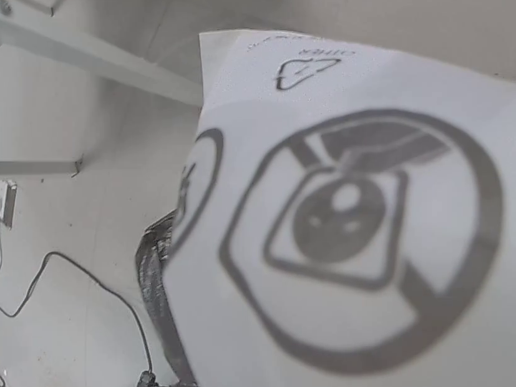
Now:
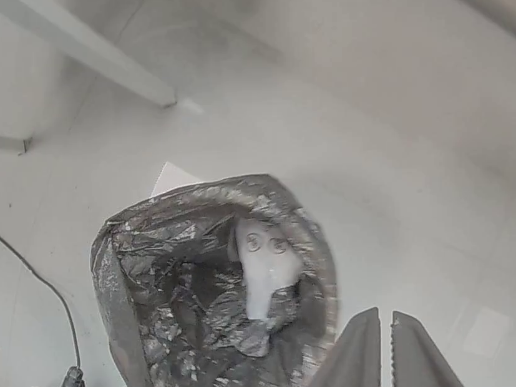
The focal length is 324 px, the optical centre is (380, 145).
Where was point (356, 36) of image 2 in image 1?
[386, 7]
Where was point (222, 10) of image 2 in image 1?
[246, 5]
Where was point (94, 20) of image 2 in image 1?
[124, 38]
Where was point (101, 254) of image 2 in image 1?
[146, 264]
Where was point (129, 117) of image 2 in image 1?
[172, 124]
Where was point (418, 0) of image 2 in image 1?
out of view
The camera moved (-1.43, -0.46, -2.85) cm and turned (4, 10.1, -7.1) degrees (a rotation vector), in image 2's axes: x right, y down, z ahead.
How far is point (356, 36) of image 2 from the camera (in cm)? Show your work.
In image 1: (386, 7)
Lens distortion: too large to triangulate
Depth by eye ≈ 56.6 cm
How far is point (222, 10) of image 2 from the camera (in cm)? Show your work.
In image 1: (246, 5)
Lens distortion: too large to triangulate
Depth by eye ≈ 51.6 cm
